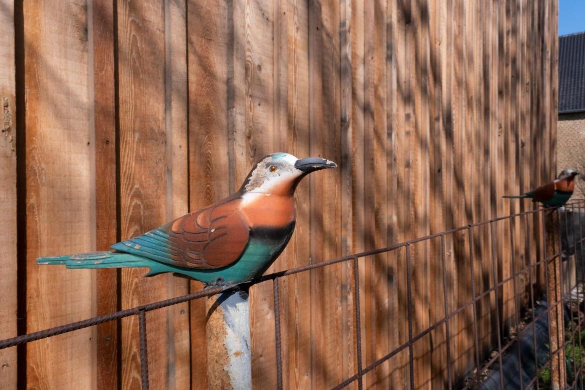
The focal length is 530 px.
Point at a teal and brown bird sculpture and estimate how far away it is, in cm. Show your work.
Pixel: (217, 230)
Edge pixels: (39, 263), (334, 167)
Size in pixels = √((334 - 39)² + (263 - 167)²) = 310 px
Actual size ≈ 33.4 cm
Depth = focal length × actual size / size in pixels = 530 × 33.4 / 310 = 57.1 cm
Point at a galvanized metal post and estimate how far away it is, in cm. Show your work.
Pixel: (228, 341)
Edge pixels: (228, 291), (229, 388)
Size in pixels = √((229 - 228)² + (388 - 291)²) = 97 px
Actual size ≈ 10.6 cm
Depth = focal length × actual size / size in pixels = 530 × 10.6 / 97 = 57.9 cm
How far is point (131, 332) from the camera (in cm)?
71.6
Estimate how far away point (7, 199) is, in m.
0.60
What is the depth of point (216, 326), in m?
0.57
